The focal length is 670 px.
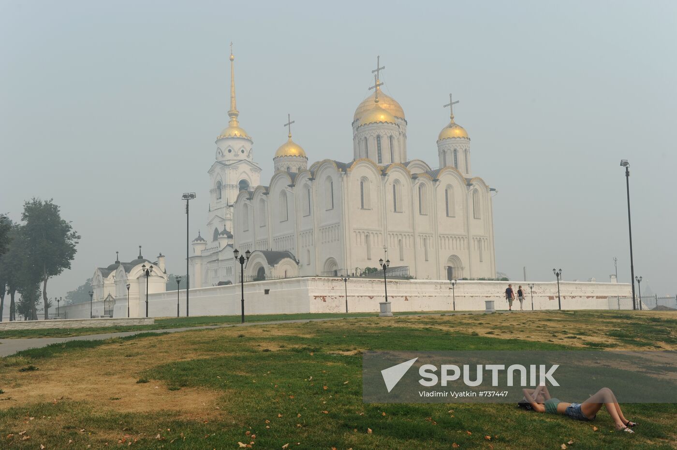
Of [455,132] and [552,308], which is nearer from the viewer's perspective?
[552,308]

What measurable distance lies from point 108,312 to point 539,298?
3922cm

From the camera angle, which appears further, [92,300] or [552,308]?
[92,300]

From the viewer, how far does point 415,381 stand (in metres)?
11.9

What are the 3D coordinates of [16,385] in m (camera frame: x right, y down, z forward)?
(-5.66, 2.82, 11.71)

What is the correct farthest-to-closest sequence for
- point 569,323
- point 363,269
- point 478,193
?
point 478,193
point 363,269
point 569,323

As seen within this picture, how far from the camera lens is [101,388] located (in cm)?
1147

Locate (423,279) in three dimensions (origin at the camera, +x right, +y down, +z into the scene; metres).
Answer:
(6.58, 4.23, 51.41)

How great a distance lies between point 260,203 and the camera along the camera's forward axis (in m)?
68.7

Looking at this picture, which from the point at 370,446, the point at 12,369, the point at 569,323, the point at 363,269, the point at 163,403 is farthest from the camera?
the point at 363,269

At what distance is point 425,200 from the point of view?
62.8 meters

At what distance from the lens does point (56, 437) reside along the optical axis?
898cm

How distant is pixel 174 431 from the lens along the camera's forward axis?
9.21m

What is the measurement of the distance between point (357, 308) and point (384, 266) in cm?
704

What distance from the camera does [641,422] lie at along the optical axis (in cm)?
1040

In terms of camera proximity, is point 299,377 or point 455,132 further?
point 455,132

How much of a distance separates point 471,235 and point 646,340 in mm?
45117

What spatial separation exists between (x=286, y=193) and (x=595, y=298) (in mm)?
30564

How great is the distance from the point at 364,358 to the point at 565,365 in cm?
422

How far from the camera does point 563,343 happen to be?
60.2 feet

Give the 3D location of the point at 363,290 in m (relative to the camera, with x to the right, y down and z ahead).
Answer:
(1.67, 4.42, 44.66)

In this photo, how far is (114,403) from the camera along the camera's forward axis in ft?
34.5

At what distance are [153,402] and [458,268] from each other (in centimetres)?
5574
